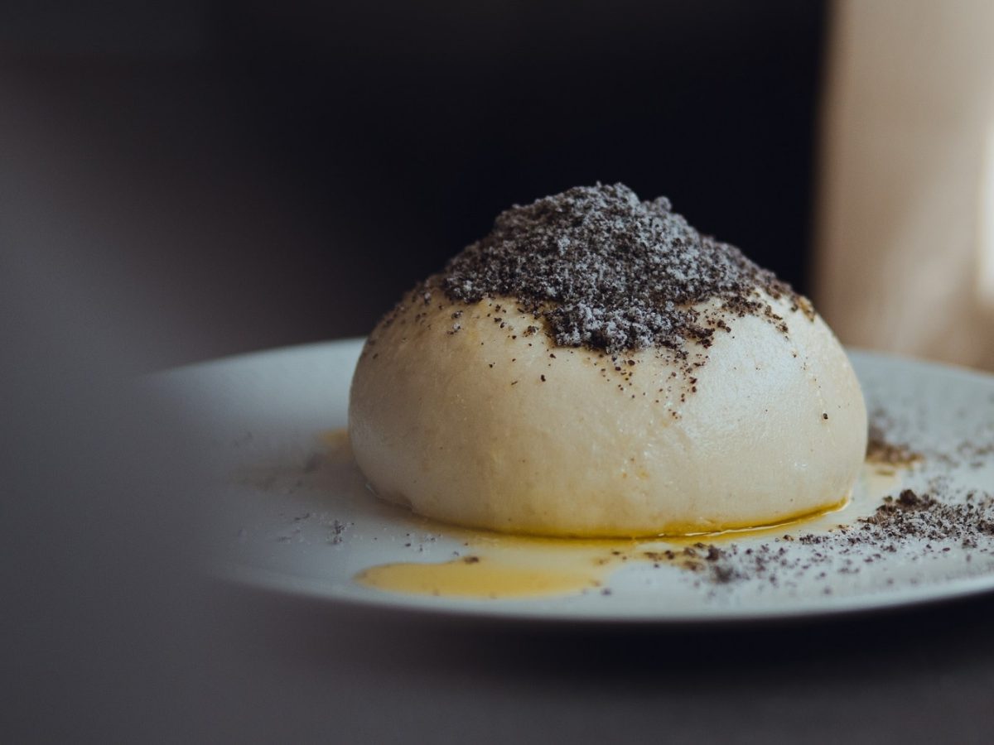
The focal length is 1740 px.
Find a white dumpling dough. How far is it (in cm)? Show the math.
Pixel: (603, 424)
Edges: (349, 416), (866, 436)
Size in pixels = sqrt((866 - 349)**2 + (436 - 416)**2) = 517 px
Actual size ~ 10.5 cm
Depth = focal length * actual size / size in pixels = 1740 * 10.5 / 517 = 35.3 cm
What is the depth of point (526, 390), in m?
0.349
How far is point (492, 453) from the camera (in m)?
0.348
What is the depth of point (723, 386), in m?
0.354
